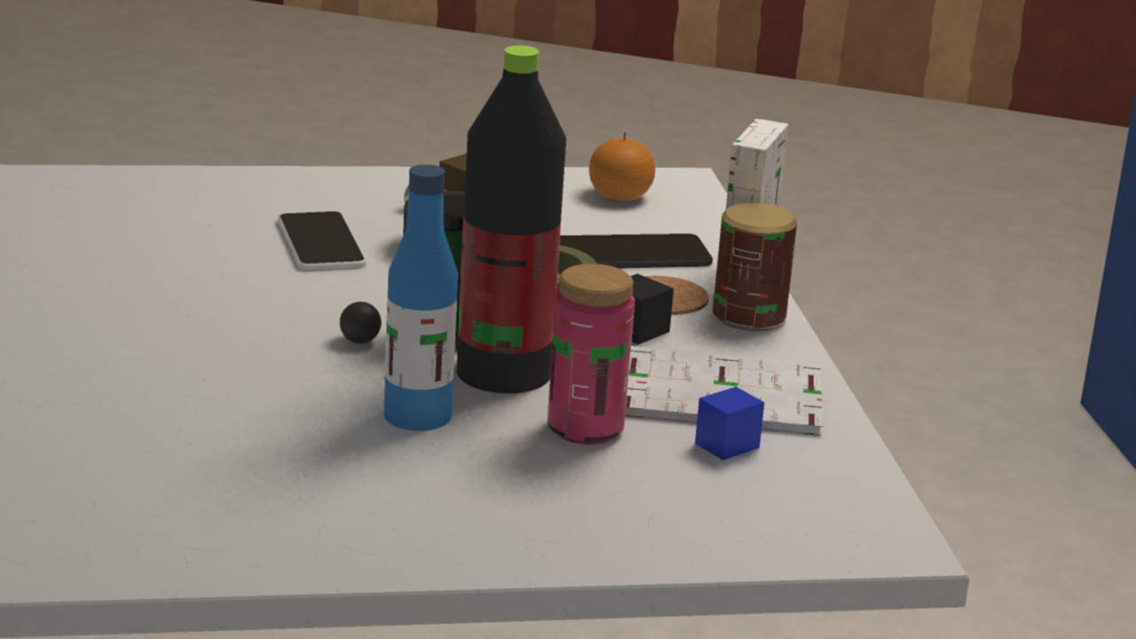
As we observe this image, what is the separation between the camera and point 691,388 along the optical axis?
1.98 metres

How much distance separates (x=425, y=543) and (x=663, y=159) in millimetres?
3126

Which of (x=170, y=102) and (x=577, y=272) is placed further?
(x=170, y=102)

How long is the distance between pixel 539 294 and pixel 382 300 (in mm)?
259

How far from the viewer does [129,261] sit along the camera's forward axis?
86.45 inches

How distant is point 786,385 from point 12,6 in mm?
3978

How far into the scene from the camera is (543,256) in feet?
6.33

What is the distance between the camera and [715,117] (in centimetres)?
506.8

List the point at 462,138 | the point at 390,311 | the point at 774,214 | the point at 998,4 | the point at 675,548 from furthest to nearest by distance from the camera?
the point at 998,4 > the point at 462,138 > the point at 774,214 > the point at 390,311 > the point at 675,548

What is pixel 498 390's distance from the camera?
196.9 cm

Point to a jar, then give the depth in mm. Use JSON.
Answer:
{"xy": [590, 353], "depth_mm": 1846}

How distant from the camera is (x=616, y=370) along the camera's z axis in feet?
6.11

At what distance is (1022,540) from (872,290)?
0.96 meters

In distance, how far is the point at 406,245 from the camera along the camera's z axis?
1.84 metres

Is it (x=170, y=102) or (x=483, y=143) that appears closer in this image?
(x=483, y=143)

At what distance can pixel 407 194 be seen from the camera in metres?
2.36

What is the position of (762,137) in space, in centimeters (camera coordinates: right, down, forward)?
(19.6, -18.3, 217.4)

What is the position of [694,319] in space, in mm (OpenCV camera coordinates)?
(126, 0, 2153)
